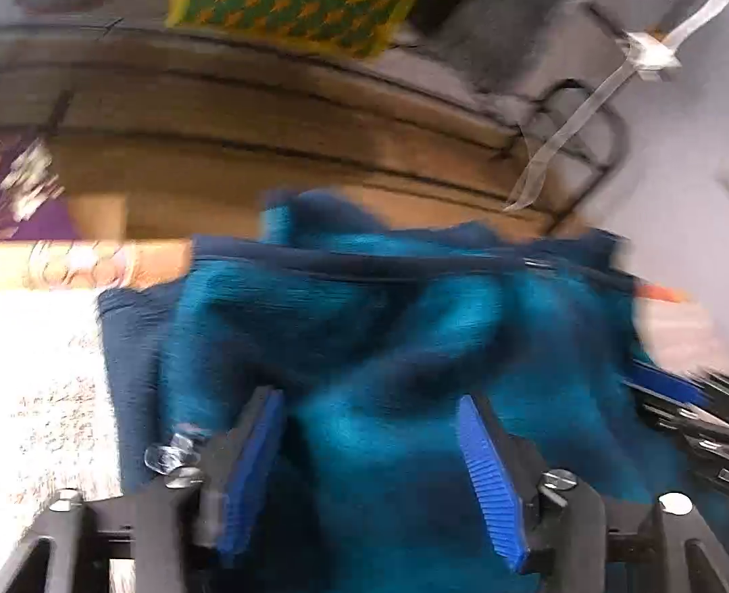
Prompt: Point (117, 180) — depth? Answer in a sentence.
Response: Point (117, 180) lies at roughly 54.1 centimeters from the camera.

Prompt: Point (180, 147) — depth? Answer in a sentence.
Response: Point (180, 147) lies at roughly 63.0 centimeters from the camera.

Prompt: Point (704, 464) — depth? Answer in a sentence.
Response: Point (704, 464) lies at roughly 14.2 centimeters from the camera.

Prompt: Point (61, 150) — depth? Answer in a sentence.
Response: Point (61, 150) lies at roughly 51.1 centimeters from the camera.

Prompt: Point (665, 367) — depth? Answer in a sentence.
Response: Point (665, 367) lies at roughly 32.9 centimeters from the camera.

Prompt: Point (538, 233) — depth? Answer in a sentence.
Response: Point (538, 233) lies at roughly 105.6 centimeters from the camera.

